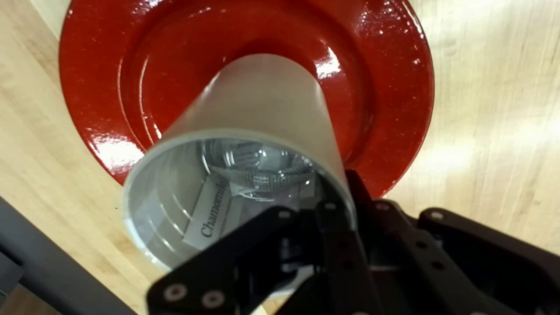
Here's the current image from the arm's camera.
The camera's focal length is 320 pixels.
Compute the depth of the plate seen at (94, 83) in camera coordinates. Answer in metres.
about 0.221 m
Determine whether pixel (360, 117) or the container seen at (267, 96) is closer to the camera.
the container seen at (267, 96)
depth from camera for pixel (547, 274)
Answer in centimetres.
about 9.1 cm
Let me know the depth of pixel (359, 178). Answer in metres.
about 0.155 m
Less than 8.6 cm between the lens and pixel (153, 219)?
no
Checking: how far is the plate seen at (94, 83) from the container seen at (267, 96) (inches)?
about 5.6 in
